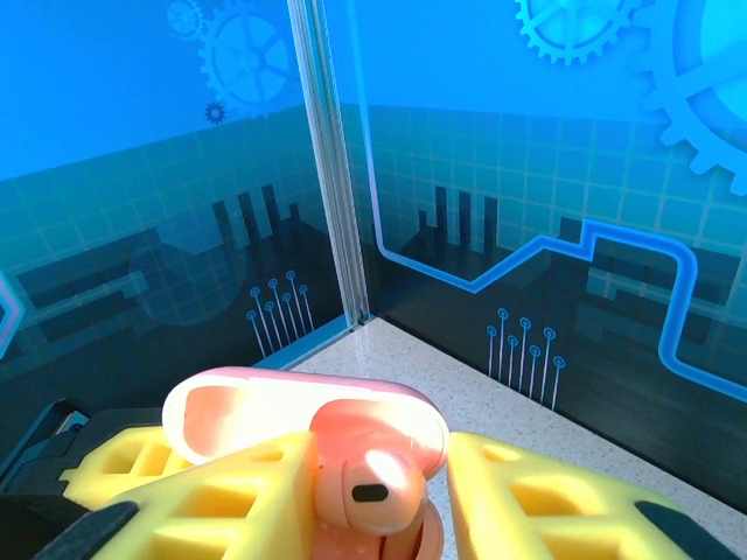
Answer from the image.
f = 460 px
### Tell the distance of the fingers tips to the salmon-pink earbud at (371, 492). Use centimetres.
0.8 centimetres.

